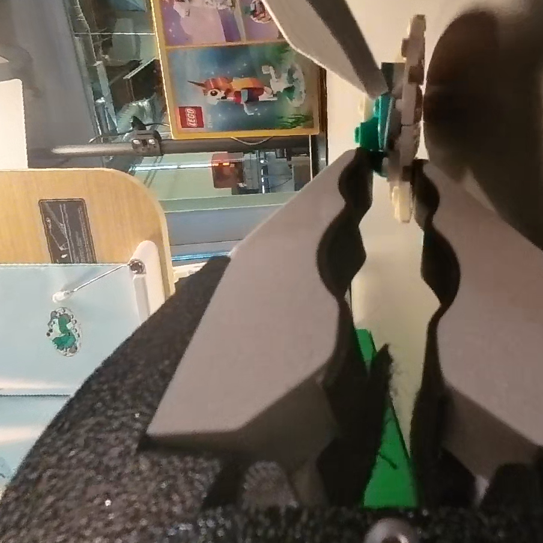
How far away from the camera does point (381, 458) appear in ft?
0.813

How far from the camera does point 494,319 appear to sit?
76 millimetres

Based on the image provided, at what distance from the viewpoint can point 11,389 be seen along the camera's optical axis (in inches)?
20.72

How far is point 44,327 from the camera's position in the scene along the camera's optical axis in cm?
49.6

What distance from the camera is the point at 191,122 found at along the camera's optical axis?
47.3 centimetres

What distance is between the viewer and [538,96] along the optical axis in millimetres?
91

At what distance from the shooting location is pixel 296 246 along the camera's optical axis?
0.326 ft

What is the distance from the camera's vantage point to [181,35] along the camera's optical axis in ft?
1.430

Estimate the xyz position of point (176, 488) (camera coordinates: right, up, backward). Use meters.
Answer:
(-0.010, -0.025, -0.066)

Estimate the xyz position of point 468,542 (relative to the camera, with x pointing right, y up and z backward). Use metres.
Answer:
(0.021, -0.028, -0.050)

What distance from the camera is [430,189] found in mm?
113
